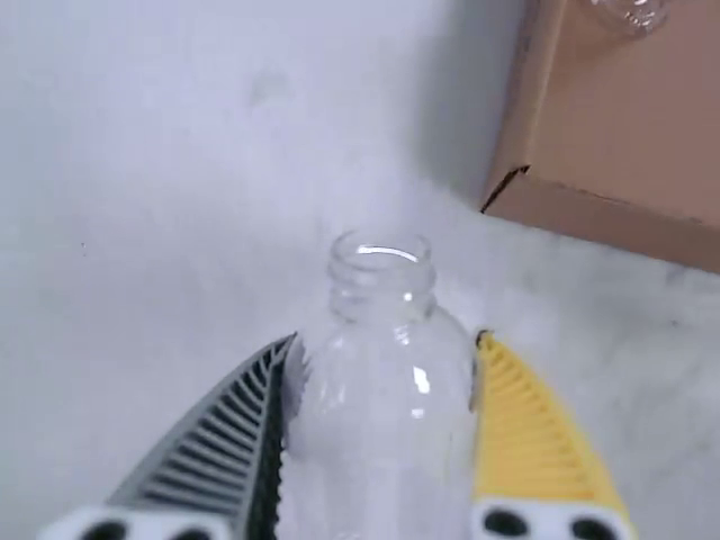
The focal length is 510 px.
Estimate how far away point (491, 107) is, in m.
0.211
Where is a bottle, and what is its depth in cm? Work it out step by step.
Location: (356, 449)
Opposite edges: (284, 385), (473, 385)
Apparent span = 473 - 284 = 189 px
True span ~ 4.2 cm
Depth = focal length * true span / apparent span = 510 * 4.2 / 189 = 11.3 cm
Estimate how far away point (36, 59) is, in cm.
22.2
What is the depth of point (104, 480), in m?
0.195
